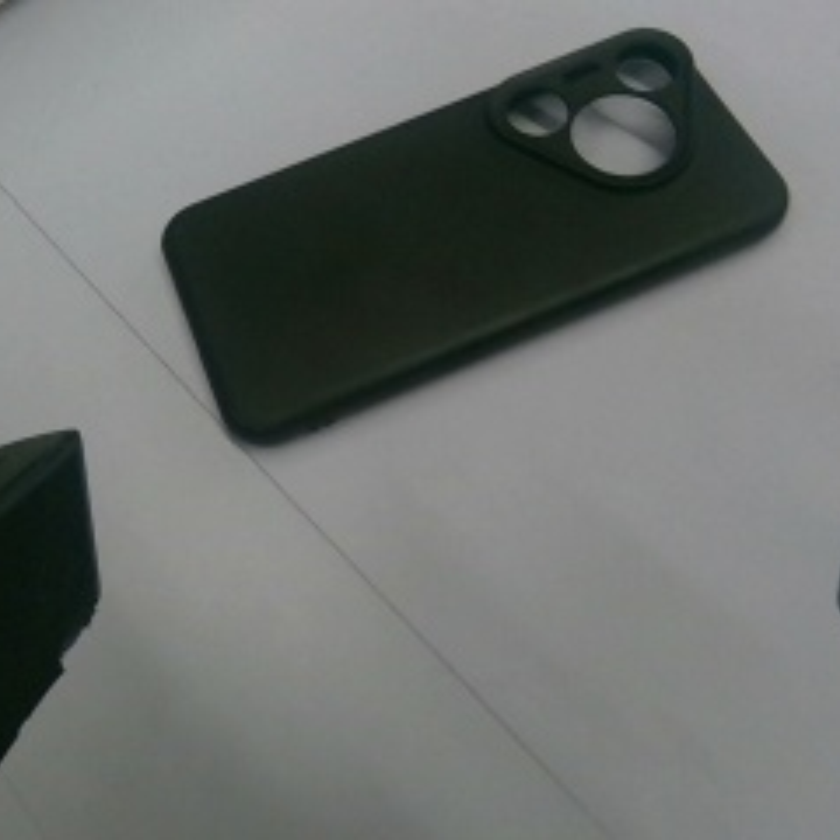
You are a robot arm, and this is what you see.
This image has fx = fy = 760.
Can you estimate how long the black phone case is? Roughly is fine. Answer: Approximately 6 inches.
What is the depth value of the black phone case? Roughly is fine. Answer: Approximately 8 inches.
